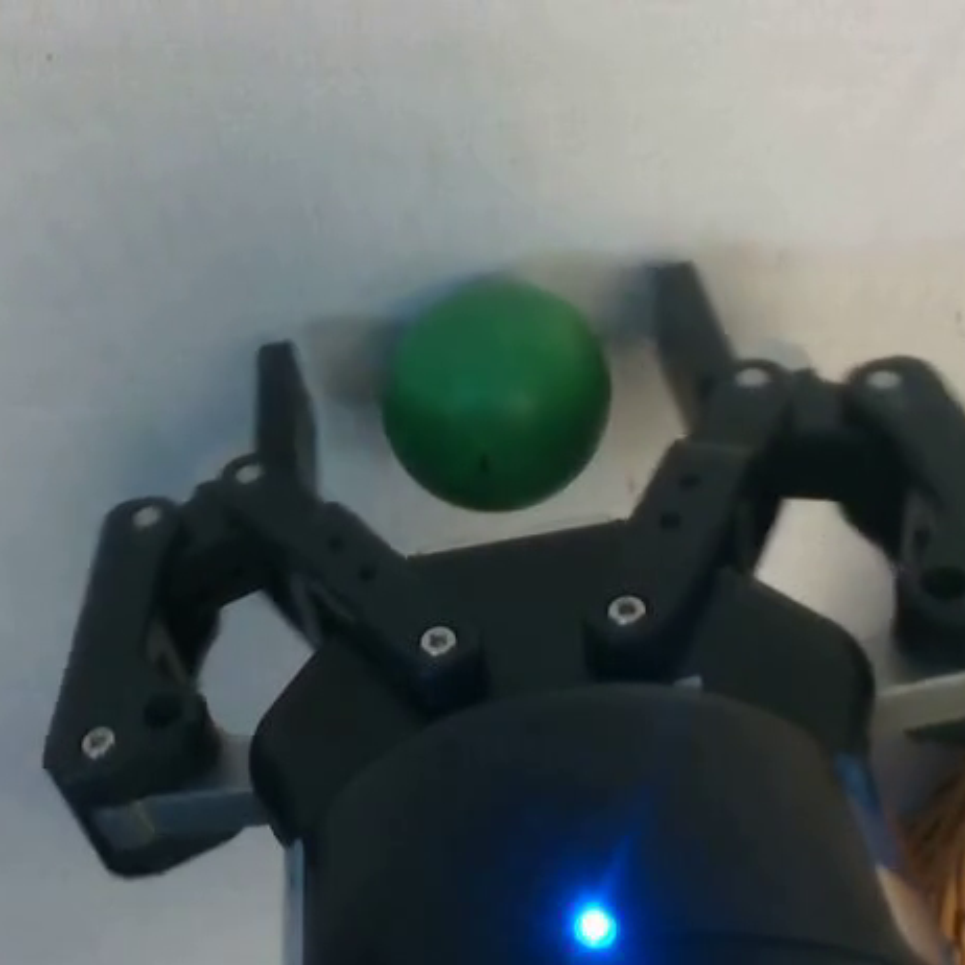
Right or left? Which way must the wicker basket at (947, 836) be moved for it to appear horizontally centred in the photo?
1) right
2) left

2) left

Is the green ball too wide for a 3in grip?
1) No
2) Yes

1) No

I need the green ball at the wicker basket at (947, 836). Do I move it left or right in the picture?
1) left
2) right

2) right

